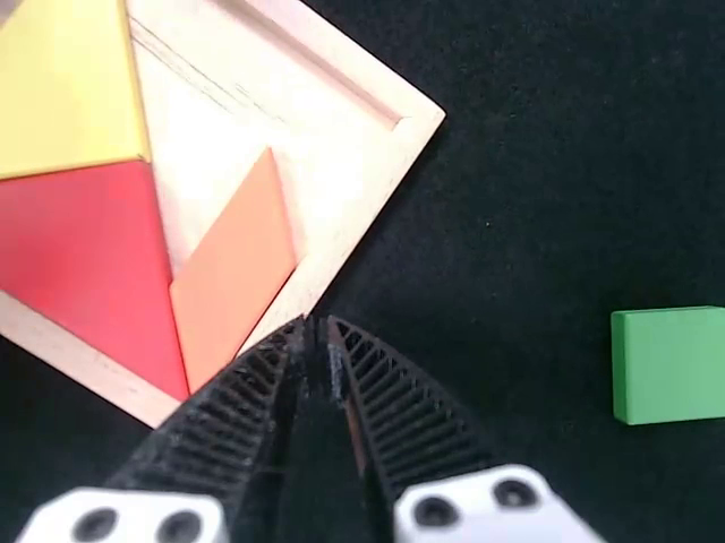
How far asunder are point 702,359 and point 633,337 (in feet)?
0.082

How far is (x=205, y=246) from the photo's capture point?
0.154 meters

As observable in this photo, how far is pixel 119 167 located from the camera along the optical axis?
14.8 cm

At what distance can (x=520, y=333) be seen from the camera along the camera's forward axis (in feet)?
0.548

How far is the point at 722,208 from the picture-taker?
7.02 inches

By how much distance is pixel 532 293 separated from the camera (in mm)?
168

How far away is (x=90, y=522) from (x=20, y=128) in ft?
0.389

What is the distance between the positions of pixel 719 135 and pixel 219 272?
0.576ft

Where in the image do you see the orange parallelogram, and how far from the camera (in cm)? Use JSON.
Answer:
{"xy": [232, 277], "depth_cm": 15.4}

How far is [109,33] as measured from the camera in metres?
0.149

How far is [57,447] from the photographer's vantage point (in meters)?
0.149

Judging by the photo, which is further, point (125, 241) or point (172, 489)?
point (125, 241)

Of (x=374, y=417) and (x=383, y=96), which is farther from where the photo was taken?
(x=383, y=96)

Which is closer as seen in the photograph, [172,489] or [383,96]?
[172,489]

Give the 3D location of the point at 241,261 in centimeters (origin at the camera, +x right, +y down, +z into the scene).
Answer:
(-3.4, 0.0, 15.5)

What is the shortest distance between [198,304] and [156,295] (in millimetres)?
12

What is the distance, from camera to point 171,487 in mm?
80

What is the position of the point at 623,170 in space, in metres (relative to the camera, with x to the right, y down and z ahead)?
(0.090, -0.031, 0.173)
